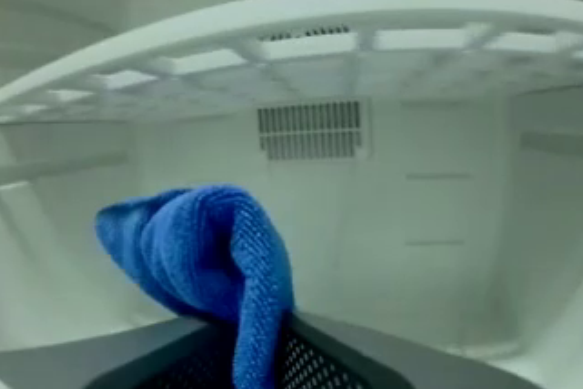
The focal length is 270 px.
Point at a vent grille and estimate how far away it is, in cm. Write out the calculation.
Position in the image: (295, 131)
Edges: (259, 135), (363, 129)
Size in the image = sqrt((363 - 259)^2 + (135 - 129)^2) = 104 px
Actual size: about 9.0 cm
Depth = focal length * actual size / size in the image = 270 * 9.0 / 104 = 23.4 cm
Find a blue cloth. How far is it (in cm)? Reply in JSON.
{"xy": [206, 251], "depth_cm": 8.8}
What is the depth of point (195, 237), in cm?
9.1
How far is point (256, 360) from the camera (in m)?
0.08
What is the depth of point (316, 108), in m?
0.23
